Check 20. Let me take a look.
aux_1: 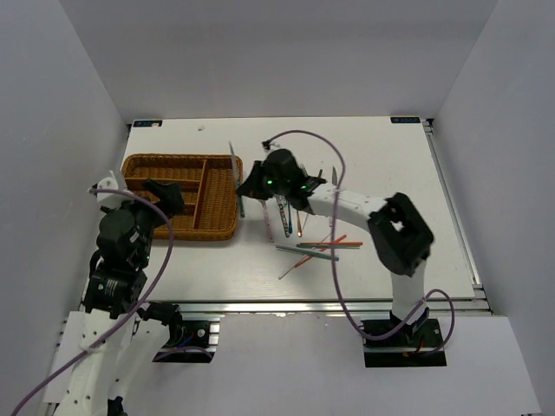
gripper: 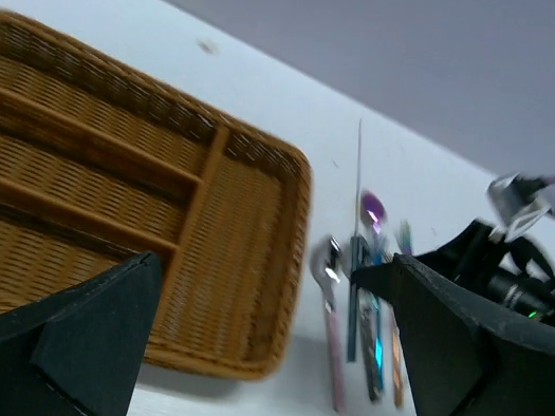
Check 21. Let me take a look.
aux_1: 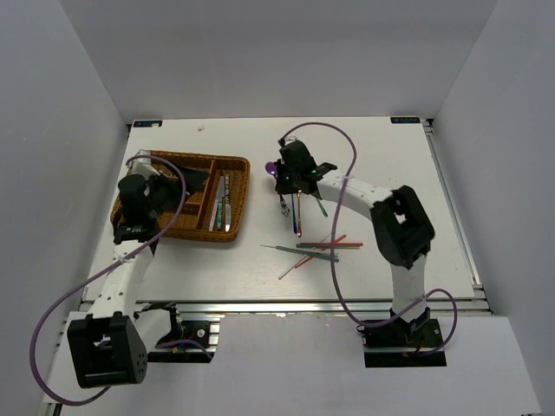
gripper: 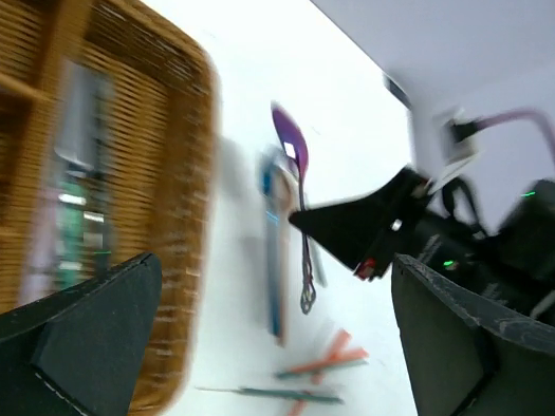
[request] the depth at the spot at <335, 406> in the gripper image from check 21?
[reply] Depth: 0.528 metres.
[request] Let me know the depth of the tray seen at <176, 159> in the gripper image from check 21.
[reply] I'd say 0.355 metres.
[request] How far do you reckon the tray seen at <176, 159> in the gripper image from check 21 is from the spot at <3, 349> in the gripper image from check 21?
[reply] Straight line: 0.295 metres.
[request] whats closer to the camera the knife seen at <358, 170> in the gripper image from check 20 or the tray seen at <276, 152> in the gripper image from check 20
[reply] The tray is the nearer one.
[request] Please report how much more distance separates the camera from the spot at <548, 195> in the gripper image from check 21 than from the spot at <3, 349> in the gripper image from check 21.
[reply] Looks like 0.207 metres.
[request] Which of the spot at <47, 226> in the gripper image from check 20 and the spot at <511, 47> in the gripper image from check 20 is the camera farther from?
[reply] The spot at <511, 47> in the gripper image from check 20.
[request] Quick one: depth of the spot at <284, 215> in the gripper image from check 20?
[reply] I'd say 0.521 metres.
